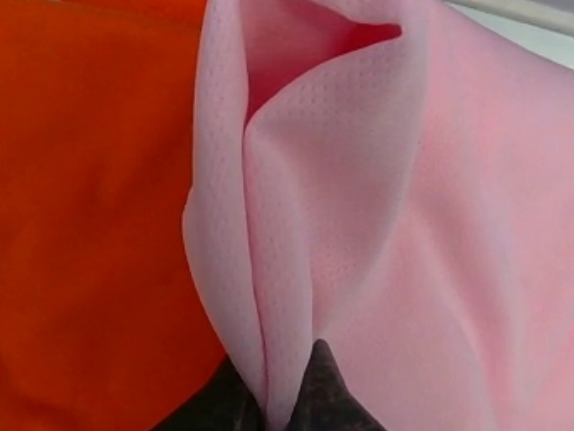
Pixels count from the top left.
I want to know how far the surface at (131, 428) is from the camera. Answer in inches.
8.3
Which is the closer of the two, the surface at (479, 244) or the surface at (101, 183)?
surface at (479, 244)
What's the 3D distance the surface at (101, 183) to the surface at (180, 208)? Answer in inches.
1.0
